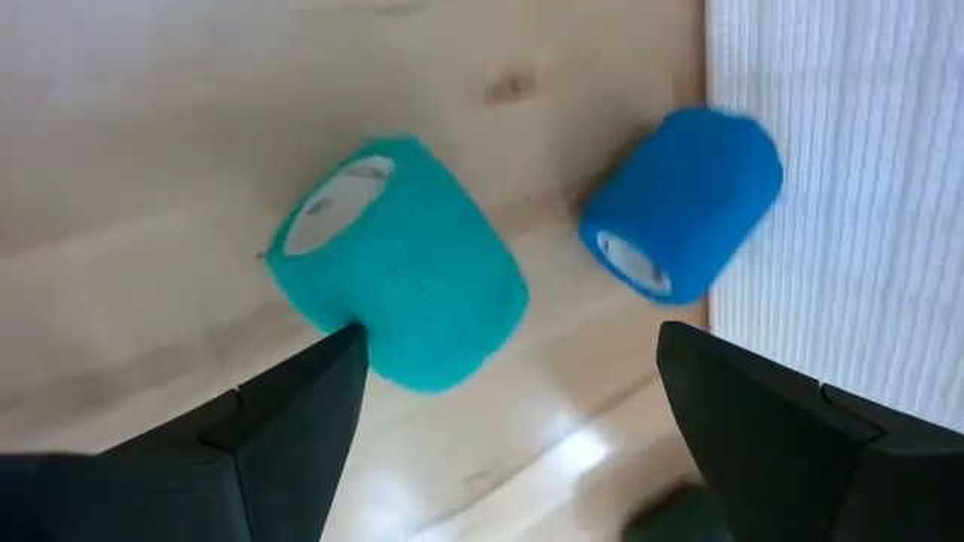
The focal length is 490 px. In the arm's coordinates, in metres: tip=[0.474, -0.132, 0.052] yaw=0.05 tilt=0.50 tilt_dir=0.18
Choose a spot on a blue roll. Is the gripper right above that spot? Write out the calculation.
Blue roll: at (674, 213)
Spot straight below the gripper: (428, 283)
Error right in the picture ≈ 0.063 m
Error up in the picture ≈ 0.024 m
Picture right, in the arm's axes = (cos(yaw), sin(yaw)) = (cos(0.05), sin(0.05)) = (0.999, 0.050)
Picture up, in the arm's axes = (-sin(yaw), cos(yaw)) = (-0.050, 0.999)
Move = error right × picture right + error up × picture up = 0.063 × (0.999, 0.050) + 0.024 × (-0.050, 0.999) = (0.062, 0.027) m
Goal = tip + move = (0.474, -0.132) + (0.062, 0.027) = (0.536, -0.105) m
Length of the move = √(0.062² + 0.027²) = 0.068 m
Lined up (within 0.02 m)? 0.068 ≥ 0.02, so no
